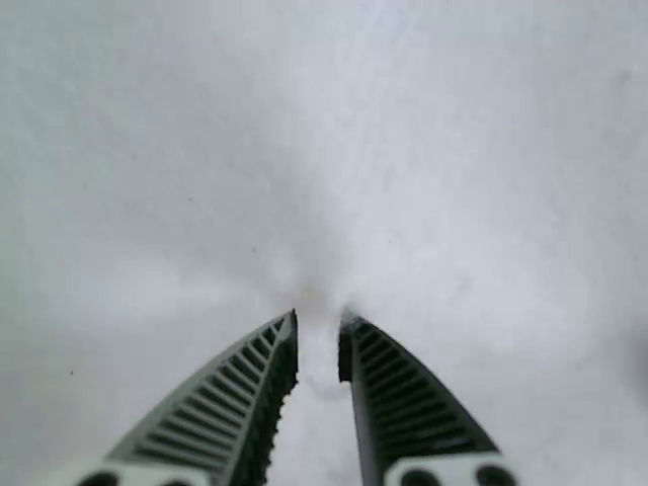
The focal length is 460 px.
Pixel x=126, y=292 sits 14 centimeters from the camera.
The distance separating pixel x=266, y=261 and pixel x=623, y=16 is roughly 12 centimeters.
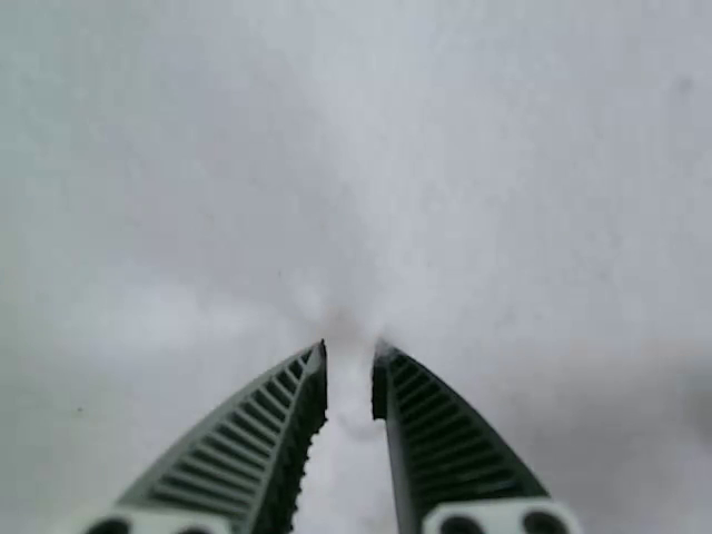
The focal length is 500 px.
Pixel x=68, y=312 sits 14 centimeters from the camera.
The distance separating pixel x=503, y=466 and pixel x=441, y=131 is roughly 8 centimeters.
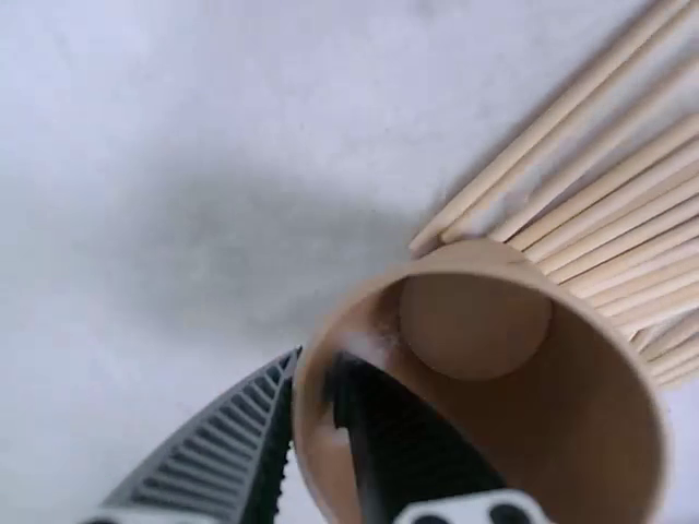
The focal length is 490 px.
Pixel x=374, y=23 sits 14 centimeters from the camera.
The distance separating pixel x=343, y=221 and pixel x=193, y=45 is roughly 7 centimeters.
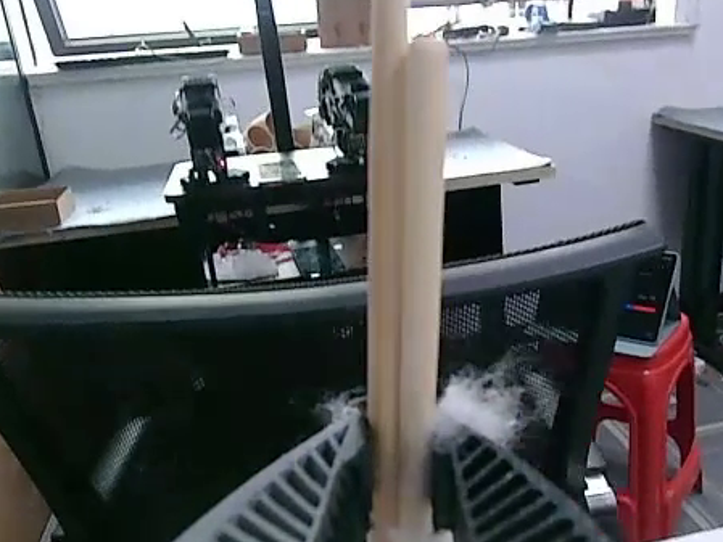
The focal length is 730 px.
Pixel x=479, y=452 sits 11 centimeters from the camera.
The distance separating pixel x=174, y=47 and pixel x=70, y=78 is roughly 31 centimeters.
